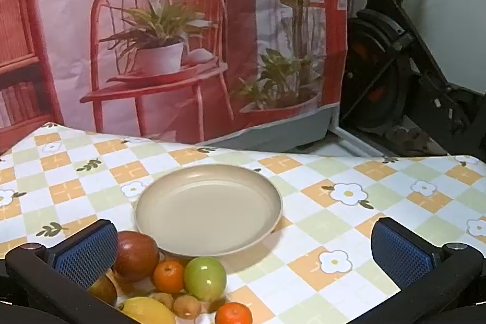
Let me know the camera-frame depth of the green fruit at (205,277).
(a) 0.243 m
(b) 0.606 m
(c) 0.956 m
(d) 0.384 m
(d)
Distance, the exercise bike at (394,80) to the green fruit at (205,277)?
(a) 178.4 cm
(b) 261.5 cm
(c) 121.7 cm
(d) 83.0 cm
(c)
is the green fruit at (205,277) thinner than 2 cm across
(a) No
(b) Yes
(a)
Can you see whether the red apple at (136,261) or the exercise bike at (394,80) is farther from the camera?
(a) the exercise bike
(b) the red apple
(a)
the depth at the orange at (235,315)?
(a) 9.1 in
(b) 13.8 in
(b)
